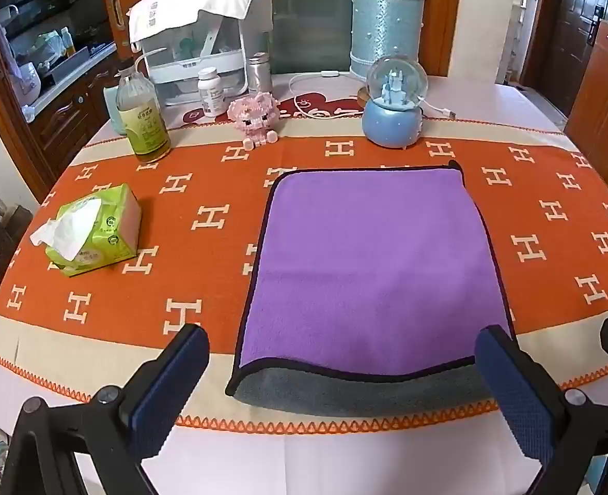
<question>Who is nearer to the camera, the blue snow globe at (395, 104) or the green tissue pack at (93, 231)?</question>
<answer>the green tissue pack</answer>
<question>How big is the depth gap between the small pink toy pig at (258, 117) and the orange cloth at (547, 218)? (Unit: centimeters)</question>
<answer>~11.1cm</answer>
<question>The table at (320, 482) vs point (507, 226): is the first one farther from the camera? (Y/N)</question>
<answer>N</answer>
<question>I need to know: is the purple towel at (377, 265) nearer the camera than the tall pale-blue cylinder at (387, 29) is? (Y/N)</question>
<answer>Y</answer>
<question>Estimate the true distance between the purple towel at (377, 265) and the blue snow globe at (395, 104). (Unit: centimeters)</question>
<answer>~27.0cm</answer>
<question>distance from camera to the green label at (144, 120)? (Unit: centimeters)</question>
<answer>~46.2cm</answer>
